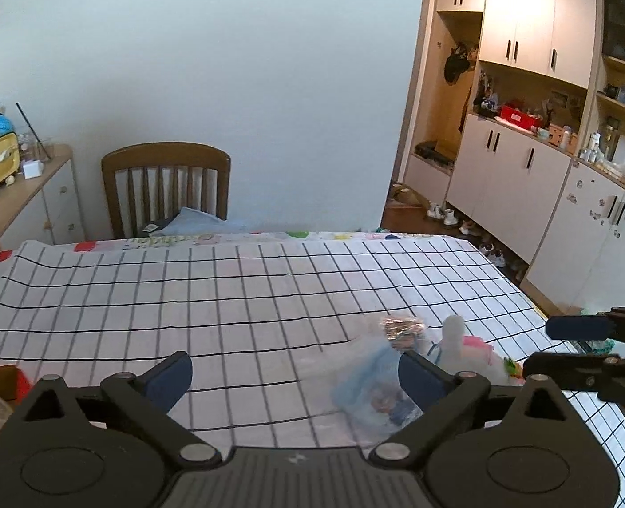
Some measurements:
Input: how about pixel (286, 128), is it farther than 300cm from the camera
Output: No
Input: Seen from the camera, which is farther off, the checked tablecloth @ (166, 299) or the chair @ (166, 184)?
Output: The chair
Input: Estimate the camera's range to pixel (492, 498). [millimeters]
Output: About 37mm
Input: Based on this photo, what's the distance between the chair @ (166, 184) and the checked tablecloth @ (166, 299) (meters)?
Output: About 0.789m
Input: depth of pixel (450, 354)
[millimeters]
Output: About 295mm
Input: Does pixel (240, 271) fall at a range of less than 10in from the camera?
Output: No
